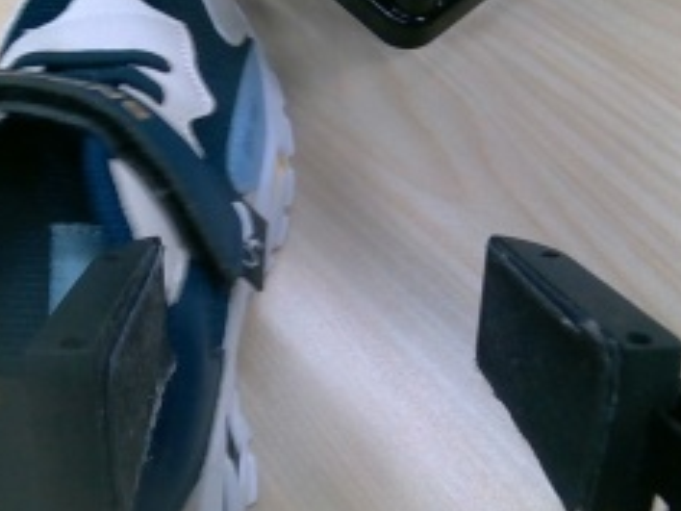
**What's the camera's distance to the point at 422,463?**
Around 18.2 cm

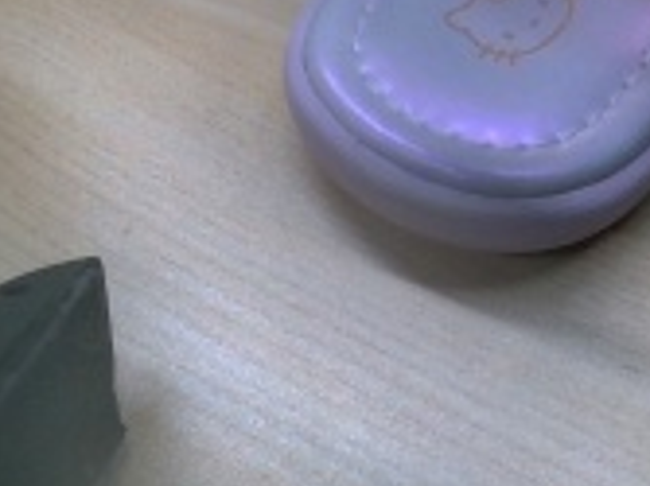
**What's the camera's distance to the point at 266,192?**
Around 12.0 cm

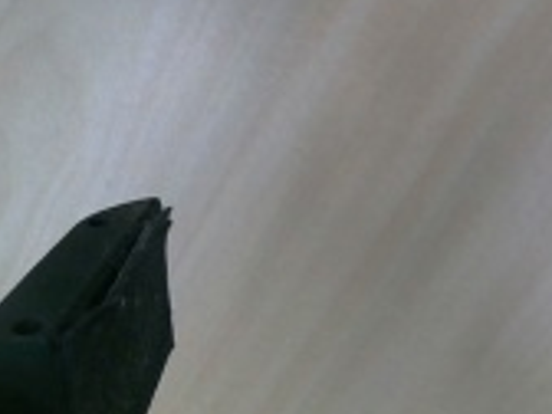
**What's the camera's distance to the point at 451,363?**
Around 21.4 cm

